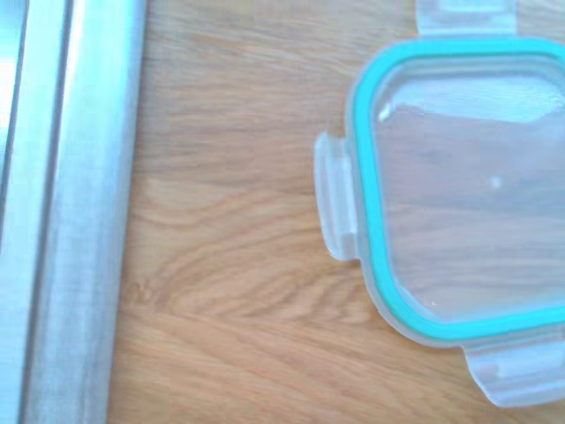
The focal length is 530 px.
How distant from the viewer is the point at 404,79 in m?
0.24

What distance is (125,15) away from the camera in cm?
20.8

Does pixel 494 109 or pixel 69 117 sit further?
pixel 494 109

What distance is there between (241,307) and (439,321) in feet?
0.27

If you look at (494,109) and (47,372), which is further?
(494,109)

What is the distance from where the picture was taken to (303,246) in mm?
220

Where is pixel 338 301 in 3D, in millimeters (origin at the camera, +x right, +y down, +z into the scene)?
(20, 36, 221)

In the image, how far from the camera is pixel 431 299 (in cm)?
23.0

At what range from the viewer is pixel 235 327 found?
211 mm

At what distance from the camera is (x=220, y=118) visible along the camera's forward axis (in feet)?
0.72

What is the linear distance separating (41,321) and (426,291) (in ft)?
0.50

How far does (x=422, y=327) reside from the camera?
0.22m

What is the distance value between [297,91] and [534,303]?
0.14 metres

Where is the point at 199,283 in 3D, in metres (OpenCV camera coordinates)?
(-0.036, 0.027, 0.210)

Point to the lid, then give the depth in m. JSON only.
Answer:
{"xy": [459, 193], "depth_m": 0.238}

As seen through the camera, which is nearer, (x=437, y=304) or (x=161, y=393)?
(x=161, y=393)

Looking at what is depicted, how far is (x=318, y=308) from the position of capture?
21.9 centimetres

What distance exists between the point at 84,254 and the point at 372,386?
126 mm
